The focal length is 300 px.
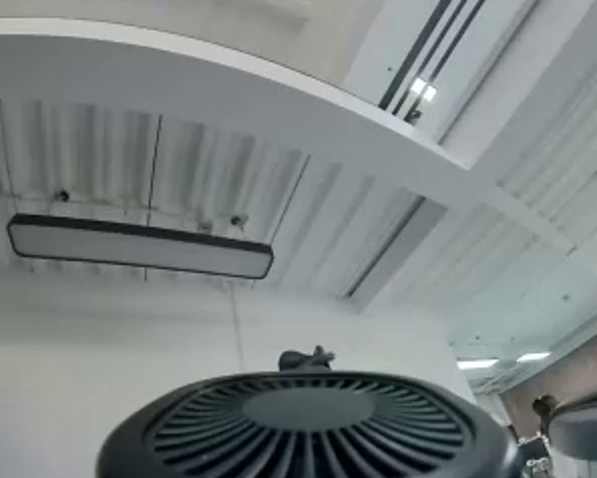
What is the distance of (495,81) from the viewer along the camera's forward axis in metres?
1.463

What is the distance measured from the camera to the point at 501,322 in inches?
139.11

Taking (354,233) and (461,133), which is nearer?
(461,133)

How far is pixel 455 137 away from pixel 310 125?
949mm

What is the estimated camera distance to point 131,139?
1322 mm

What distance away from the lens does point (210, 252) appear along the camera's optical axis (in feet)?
4.481

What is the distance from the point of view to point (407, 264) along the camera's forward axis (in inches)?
81.04

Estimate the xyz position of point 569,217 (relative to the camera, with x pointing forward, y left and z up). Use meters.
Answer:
(2.149, -2.316, 0.320)

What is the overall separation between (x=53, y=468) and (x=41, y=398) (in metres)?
0.350

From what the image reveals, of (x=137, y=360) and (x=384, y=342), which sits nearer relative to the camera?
(x=137, y=360)

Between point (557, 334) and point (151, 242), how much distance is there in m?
6.800

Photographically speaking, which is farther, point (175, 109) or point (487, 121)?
point (487, 121)

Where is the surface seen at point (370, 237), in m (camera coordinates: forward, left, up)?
(2.077, -0.494, 0.017)

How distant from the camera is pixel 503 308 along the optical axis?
3.256 meters

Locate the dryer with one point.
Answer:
(306, 450)

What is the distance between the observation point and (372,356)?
2.063m

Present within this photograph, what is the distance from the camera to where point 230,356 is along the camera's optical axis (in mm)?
1645

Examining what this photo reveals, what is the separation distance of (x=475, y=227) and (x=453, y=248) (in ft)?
0.774
